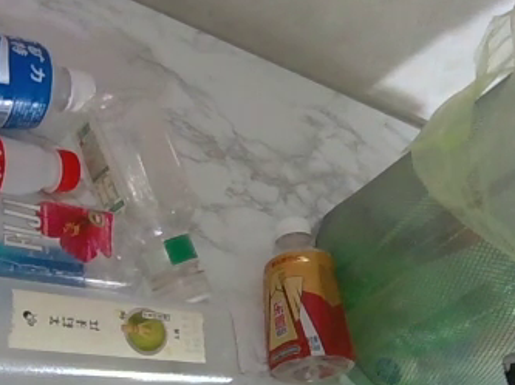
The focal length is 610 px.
### The white label near x=65, y=337 width? I need it in cm. No need to be exact. Spell it out.
three centimetres

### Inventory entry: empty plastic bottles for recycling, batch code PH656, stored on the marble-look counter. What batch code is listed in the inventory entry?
PH656

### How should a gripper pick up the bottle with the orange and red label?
Grip it gently around the middle so the thin plastic doesn't get crushed.

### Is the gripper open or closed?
It can't be told from this photo, because the gripper's jaws aren't clearly in view.

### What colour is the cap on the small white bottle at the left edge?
The cap is red.

